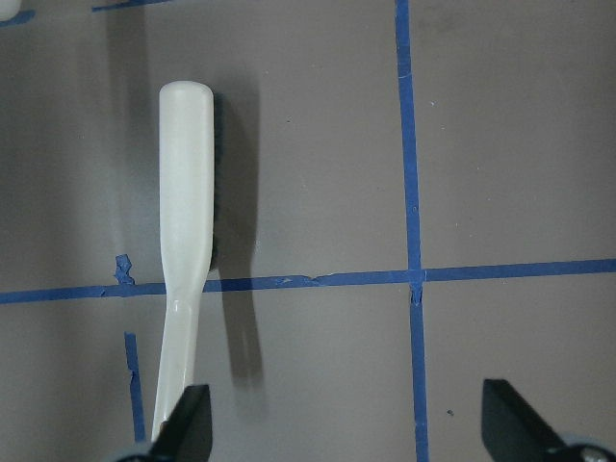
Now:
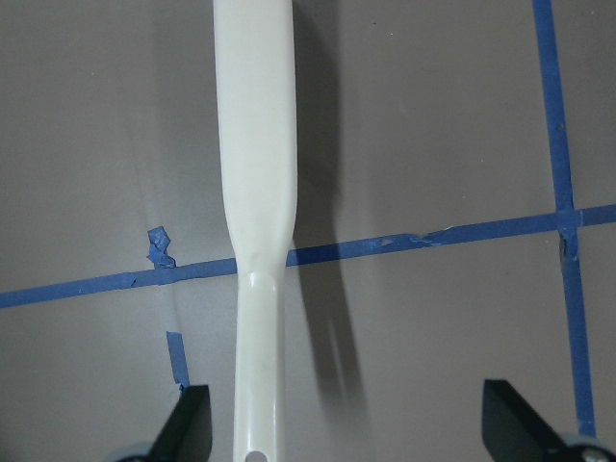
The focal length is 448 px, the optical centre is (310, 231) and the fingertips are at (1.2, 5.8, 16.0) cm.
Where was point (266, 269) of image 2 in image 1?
[185, 298]
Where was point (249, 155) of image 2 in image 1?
[179, 219]
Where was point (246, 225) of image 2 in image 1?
[174, 267]
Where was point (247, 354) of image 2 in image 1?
[168, 356]
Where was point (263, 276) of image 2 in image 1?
[183, 303]
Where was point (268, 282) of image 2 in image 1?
[185, 308]
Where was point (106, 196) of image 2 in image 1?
[87, 228]
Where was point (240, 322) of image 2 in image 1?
[165, 334]
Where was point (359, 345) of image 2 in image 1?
[263, 352]
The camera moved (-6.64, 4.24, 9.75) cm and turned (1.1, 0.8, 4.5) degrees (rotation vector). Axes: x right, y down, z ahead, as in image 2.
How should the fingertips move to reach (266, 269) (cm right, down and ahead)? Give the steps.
Match in image 1: (185, 298)
Lens distortion: small
With the camera's turn undone = (185, 298) rotated by (-1.1, -0.8, -4.5) degrees = (184, 317)
Shift in x = 184 − 266 = -82 px
Pixels from centre = 184 − 310 = -126 px
Depth = (focal length × move right − pixels from centre × move ahead) ÷ shift = (448 × (-6.64) − (-126) × 9.75) ÷ (-82) = (-2974.72 − (-1228.5)) ÷ (-82) = -1746.22 ÷ (-82) = 21.3 cm
Right of the camera = (x − centre x) × depth ÷ focal length = (266 − 310) × 21.3 ÷ 448 = -2.1 cm
Down from the camera = (y − centre y) × depth ÷ focal length = (269 − 231) × 21.3 ÷ 448 = 1.8 cm
Offset = (right, down, depth) − fingertips = (-2.1, 1.8, 21.3) − (1.2, 5.8, 16.0) = (-3.3, -4.0, 5.3) cm
Between the fingers? no
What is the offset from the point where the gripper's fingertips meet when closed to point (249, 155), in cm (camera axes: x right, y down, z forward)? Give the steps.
Match in image 1: (179, 219)
Lens distortion: small
With the camera's turn undone = (179, 219) rotated by (-1.1, -0.8, -4.5) degrees = (172, 238)
Shift in y = 238 − 155 = 83 px
Pixels from centre = 238 − 231 = 7 px
Depth = (focal length × move down − pixels from centre × move ahead) ÷ shift = (448 × 4.24 − 7 × 9.75) ÷ 83 = (1899.52 − 68.25) ÷ 83 = 1831.27 ÷ 83 = 22.1 cm
Right of the camera = (x − centre x) × depth ÷ focal length = (249 − 310) × 22.1 ÷ 448 = -3.0 cm
Down from the camera = (y − centre y) × depth ÷ focal length = (155 − 231) × 22.1 ÷ 448 = -3.7 cm
Offset = (right, down, depth) − fingertips = (-3.0, -3.7, 22.1) − (1.2, 5.8, 16.0) = (-4.2, -9.5, 6.1) cm
Between the fingers? no
